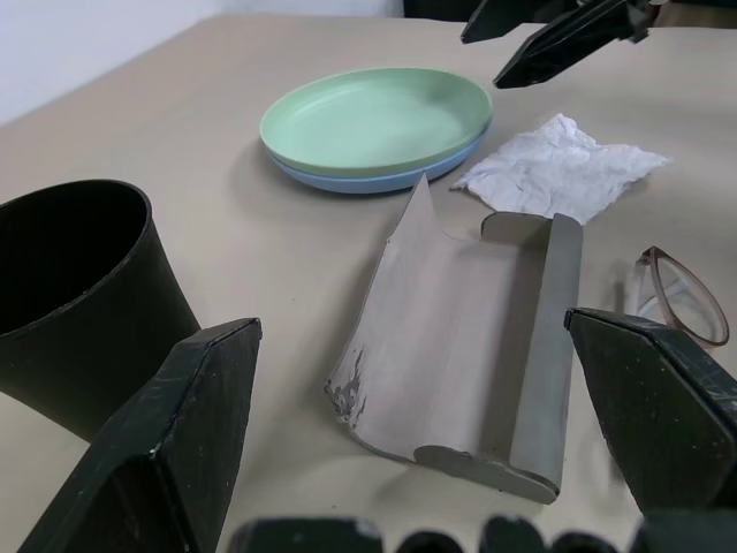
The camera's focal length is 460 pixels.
Q: Is it the case that pixel column 403, row 190 lies farther from the camera than pixel column 445, row 451?
(A) Yes
(B) No
A: A
Q: How far would I have to move to get from pixel column 217, row 440 to pixel column 303, row 217 in a straight line?
(A) 252 millimeters
(B) 1076 millimeters
(C) 520 millimeters
A: A
Q: How far away does pixel column 500, row 181 sit from the point where this was shot?
(A) 186 millimeters
(B) 313 millimeters
A: B
Q: how about pixel column 395, row 453, is it farther than 500 millimeters from the camera
(A) No
(B) Yes
A: A
Q: Depth-wise, which is further back, pixel column 507, row 318 or pixel column 303, row 217?
(A) pixel column 507, row 318
(B) pixel column 303, row 217
A: B
Q: Estimate the camera's range to pixel column 217, row 440.
(A) 73 millimeters
(B) 39 millimeters
(C) 21 millimeters
(D) 11 millimeters
A: A
Q: how far pixel column 500, row 181 from pixel column 445, row 451
(A) 201 millimeters
(B) 306 millimeters
(C) 132 millimeters
A: A
